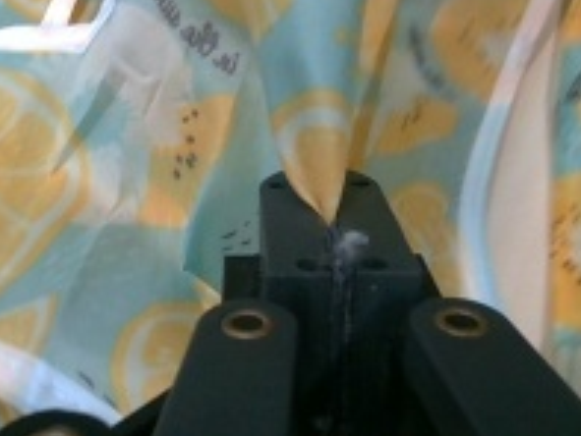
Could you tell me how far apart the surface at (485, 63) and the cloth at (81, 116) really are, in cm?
Roughly 14.1 centimeters

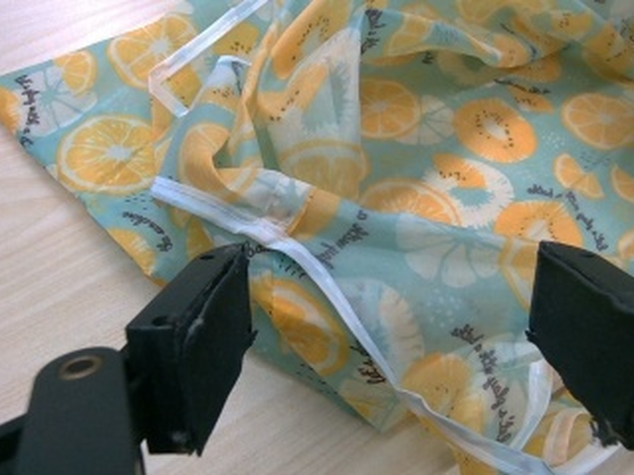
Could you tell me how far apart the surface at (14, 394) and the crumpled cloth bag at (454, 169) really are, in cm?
Roughly 20.6 centimeters

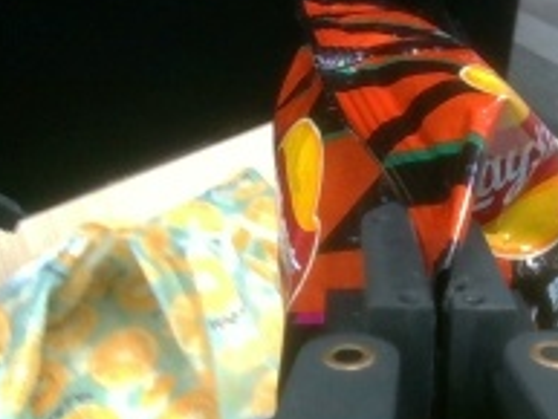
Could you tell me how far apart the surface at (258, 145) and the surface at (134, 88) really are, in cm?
Roughly 71.3 centimeters

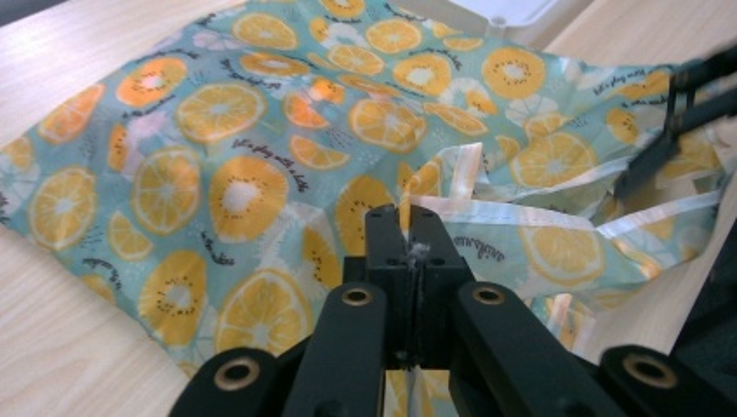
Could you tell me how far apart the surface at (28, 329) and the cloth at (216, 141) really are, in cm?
Roughly 15.7 centimeters

